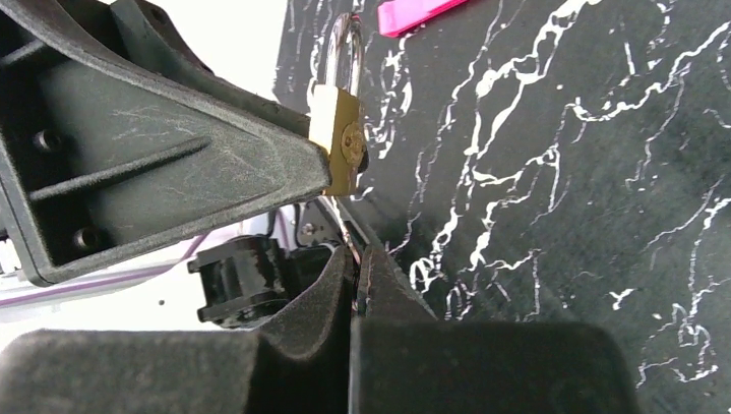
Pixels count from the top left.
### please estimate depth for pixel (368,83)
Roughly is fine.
42 cm.

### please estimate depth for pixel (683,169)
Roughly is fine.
20 cm.

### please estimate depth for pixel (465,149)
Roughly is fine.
32 cm.

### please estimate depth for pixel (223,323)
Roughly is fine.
39 cm.

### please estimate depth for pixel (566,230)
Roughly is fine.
26 cm.

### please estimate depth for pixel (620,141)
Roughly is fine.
23 cm.

